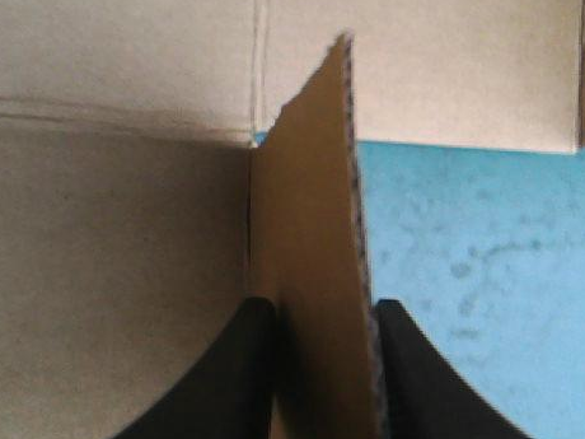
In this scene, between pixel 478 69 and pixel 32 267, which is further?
pixel 478 69

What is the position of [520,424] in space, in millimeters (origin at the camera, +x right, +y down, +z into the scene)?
(71, 64, 200)

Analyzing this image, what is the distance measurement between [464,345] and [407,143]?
0.06m

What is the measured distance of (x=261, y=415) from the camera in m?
0.10

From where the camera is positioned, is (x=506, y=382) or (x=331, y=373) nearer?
(x=331, y=373)

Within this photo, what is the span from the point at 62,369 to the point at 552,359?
5.76 inches

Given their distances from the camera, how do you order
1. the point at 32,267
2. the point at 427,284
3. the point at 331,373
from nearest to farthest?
1. the point at 331,373
2. the point at 32,267
3. the point at 427,284

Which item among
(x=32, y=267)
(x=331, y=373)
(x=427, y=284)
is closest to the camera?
(x=331, y=373)

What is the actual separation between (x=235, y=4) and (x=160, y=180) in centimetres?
4.8

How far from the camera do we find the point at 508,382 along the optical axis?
0.20m

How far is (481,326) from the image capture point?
192 mm

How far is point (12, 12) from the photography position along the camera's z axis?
139 mm

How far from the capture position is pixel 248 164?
161mm

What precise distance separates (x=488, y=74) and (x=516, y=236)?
0.05 metres

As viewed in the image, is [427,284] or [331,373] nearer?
[331,373]

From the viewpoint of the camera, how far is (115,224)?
15.0 cm

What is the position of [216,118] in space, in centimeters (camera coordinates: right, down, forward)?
(-1.9, -2.5, 15.7)

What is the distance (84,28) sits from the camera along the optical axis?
0.14 meters

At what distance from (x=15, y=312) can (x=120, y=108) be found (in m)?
0.05

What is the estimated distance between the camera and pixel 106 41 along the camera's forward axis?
0.480ft

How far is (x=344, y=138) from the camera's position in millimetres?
88

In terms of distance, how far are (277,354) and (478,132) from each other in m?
0.10

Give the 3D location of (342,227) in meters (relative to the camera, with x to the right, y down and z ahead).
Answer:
(0.007, 0.001, 0.091)
